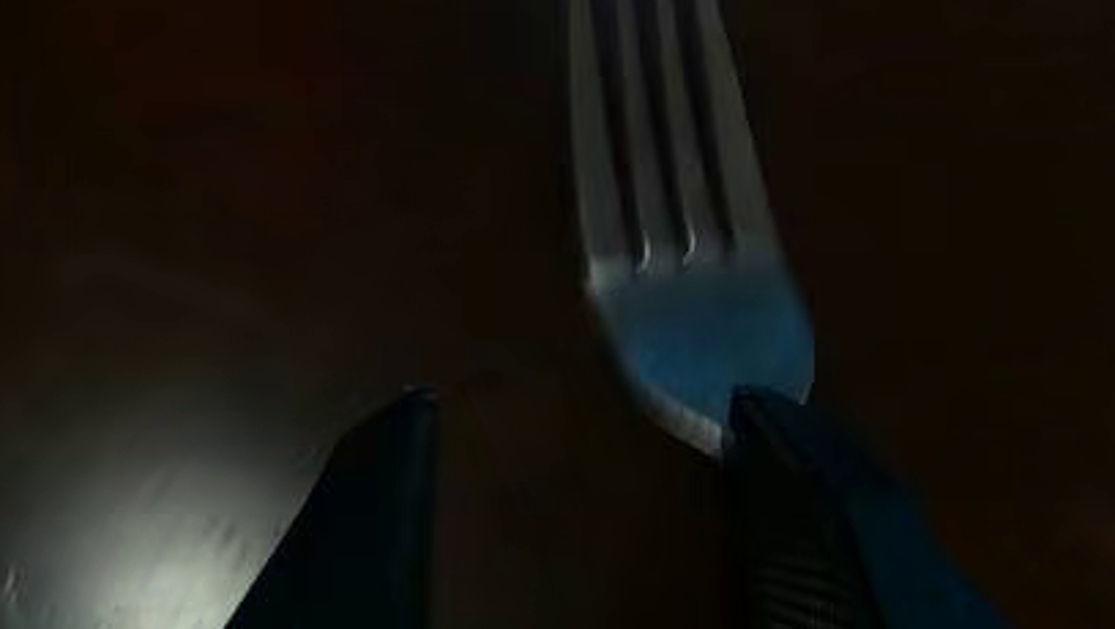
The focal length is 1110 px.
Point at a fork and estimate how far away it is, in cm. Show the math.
Location: (679, 187)
Edges: (578, 222), (760, 170)
Apparent span = √((760 - 578)² + (222 - 170)²) = 189 px
Physical span ≈ 2.2 cm
Distance = focal length · physical span / apparent span = 1110 · 2.2 / 189 = 12.9 cm
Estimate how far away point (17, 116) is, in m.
0.127
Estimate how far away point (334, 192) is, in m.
0.126
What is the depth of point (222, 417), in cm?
11.6
